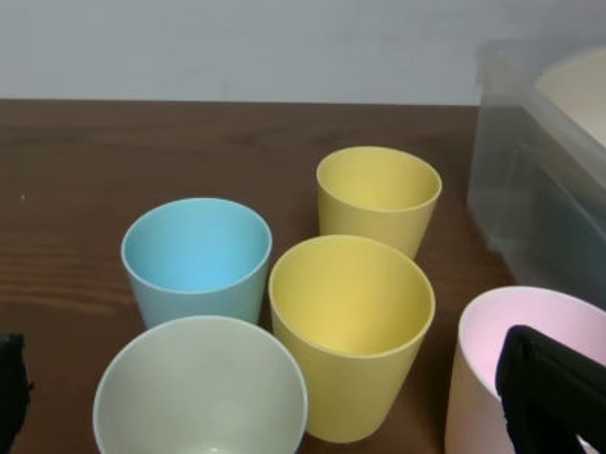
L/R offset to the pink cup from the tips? right: 143 millimetres
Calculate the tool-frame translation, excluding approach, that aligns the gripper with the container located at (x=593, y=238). right: 170 millimetres; down: 61 millimetres
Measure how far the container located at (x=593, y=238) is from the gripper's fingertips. 227 millimetres
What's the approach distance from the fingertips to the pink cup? 100 millimetres
